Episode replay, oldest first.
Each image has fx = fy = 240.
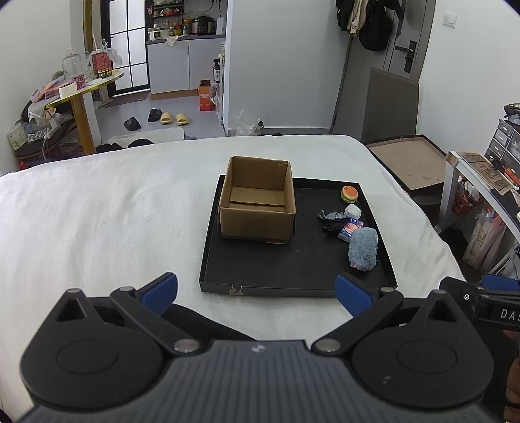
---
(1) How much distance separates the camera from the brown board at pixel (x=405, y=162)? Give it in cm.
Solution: Approximately 83.5 cm.
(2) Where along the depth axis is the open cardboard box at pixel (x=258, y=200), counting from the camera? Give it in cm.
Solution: Somewhere near 58.4 cm.
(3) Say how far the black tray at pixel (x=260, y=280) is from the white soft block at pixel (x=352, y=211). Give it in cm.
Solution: Approximately 29.5 cm.
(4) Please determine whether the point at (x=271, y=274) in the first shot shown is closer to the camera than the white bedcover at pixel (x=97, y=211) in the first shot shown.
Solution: yes
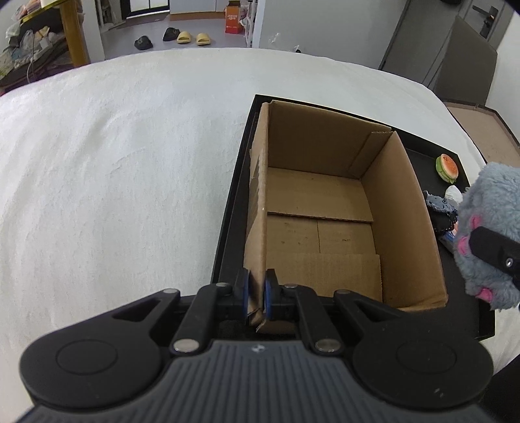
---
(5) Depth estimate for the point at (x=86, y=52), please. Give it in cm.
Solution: Close to 93.0 cm.
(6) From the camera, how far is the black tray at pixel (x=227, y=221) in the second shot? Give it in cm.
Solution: It's 23.8 cm away.
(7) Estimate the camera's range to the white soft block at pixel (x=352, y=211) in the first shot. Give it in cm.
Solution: Depth: 57.2 cm.
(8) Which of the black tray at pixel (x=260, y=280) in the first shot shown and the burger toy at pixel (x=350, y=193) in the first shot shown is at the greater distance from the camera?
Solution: I'd go with the burger toy.
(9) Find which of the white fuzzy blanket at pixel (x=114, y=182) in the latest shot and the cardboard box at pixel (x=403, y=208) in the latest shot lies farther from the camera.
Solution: The white fuzzy blanket sits farther back.
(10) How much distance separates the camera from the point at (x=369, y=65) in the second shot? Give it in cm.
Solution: 130.0 cm from the camera.
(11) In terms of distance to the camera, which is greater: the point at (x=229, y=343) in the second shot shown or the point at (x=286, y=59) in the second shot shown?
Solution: Farther: the point at (x=286, y=59) in the second shot shown
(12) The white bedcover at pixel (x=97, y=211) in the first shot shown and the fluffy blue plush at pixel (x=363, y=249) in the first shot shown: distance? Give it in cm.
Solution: Roughly 65.7 cm.
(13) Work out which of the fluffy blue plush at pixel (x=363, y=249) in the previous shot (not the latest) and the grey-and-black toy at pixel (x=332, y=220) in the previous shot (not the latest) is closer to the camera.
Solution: That's the fluffy blue plush.
